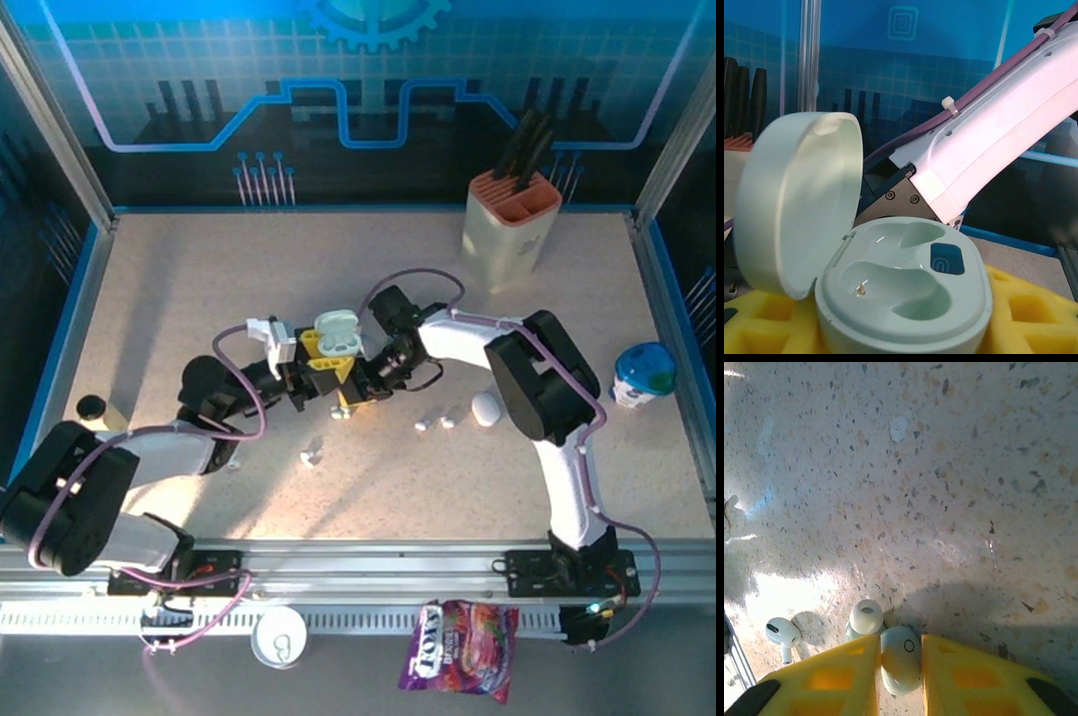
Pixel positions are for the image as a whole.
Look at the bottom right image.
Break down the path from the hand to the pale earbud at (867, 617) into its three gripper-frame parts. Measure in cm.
left: 1.2 centimeters, then up: 0.2 centimeters, then forward: 1.4 centimeters
